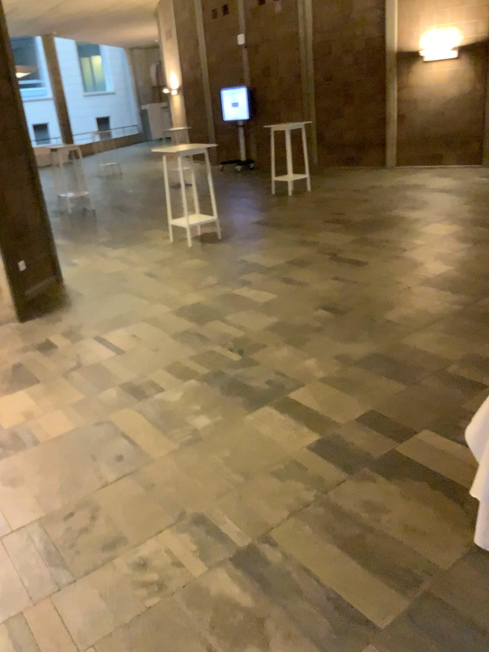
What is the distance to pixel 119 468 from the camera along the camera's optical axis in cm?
272

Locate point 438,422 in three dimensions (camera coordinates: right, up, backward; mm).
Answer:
(1008, -538, -2834)

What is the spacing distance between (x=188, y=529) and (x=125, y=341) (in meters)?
2.14

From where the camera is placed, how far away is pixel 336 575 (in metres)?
2.00

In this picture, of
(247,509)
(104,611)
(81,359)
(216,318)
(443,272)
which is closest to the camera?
(104,611)

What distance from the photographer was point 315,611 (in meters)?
1.87

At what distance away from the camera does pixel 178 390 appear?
11.2 feet

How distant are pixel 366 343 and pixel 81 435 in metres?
1.96

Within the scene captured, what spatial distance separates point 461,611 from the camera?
1.82 metres

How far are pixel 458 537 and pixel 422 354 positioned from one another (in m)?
1.60

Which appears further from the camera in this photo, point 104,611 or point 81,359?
point 81,359

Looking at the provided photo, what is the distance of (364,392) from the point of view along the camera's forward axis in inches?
126

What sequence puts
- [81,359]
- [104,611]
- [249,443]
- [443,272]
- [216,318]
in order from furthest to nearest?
[443,272], [216,318], [81,359], [249,443], [104,611]

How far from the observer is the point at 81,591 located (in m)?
2.04

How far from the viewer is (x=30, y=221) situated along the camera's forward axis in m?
4.95

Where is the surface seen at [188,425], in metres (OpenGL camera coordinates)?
(-0.30, -0.59, -3.04)

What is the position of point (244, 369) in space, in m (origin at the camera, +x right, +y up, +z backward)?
(0.01, -0.33, -3.59)

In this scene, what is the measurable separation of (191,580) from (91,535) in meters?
0.52

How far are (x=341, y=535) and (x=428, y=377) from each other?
1.41 metres

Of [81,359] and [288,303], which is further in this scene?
[288,303]

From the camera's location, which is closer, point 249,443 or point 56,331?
point 249,443

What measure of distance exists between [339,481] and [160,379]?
149cm

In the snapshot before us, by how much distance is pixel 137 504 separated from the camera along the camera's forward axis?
8.07 feet
